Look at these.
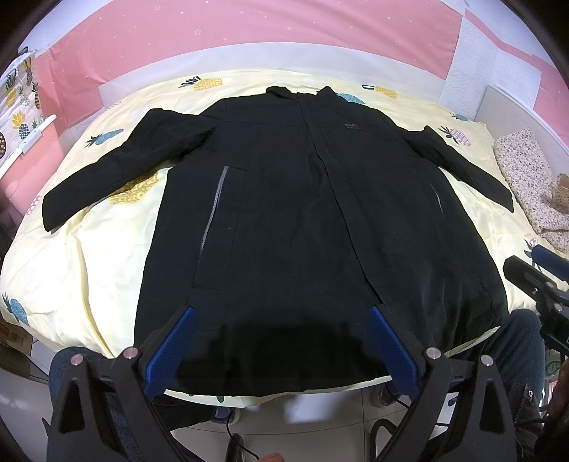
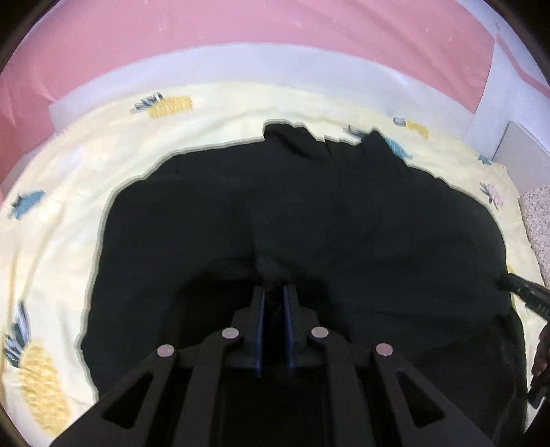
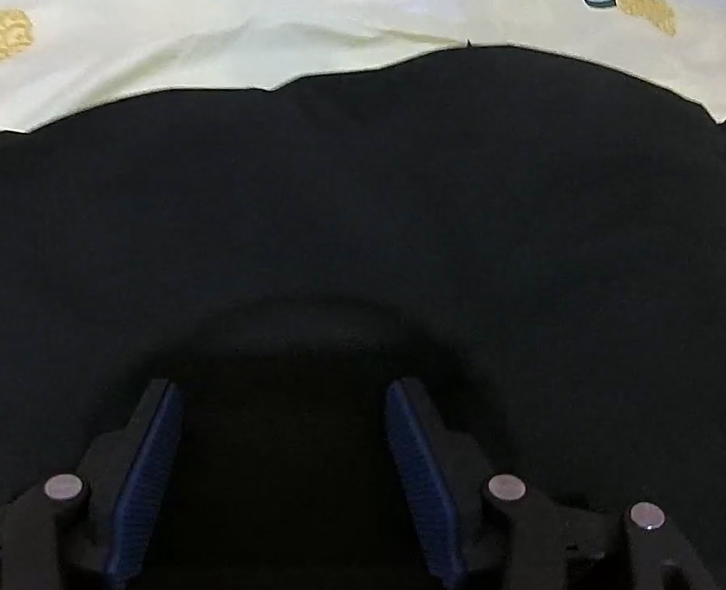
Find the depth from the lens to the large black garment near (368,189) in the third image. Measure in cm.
15.6 cm

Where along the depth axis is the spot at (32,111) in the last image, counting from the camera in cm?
25.6 cm

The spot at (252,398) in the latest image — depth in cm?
12.1 cm

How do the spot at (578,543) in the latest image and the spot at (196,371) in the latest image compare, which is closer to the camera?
The spot at (578,543) in the latest image

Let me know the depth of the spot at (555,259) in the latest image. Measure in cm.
14.5 cm

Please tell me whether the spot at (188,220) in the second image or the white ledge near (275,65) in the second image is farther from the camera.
The white ledge near (275,65) in the second image

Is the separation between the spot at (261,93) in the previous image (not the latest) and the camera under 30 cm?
No

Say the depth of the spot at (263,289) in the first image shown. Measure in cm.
19.7 cm

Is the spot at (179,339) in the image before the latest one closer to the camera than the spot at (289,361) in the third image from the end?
Yes

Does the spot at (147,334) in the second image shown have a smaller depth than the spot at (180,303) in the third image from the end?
Yes

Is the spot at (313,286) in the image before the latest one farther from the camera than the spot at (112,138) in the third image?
No

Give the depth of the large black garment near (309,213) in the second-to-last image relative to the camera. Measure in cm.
17.7 cm

